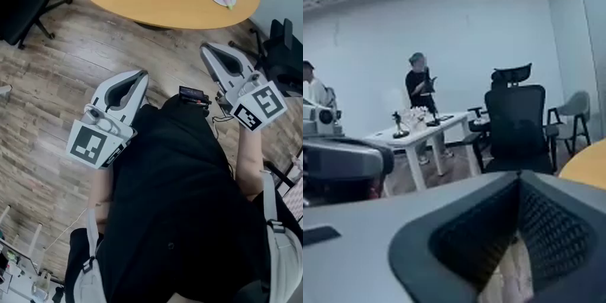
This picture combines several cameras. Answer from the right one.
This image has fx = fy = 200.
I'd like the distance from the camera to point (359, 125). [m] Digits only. 3.726
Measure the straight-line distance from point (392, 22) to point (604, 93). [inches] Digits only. 132.1
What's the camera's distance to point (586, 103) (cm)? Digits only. 171.1
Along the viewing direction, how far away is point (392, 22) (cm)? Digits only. 302.7
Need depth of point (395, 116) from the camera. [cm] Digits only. 169.0
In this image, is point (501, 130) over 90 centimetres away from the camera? Yes
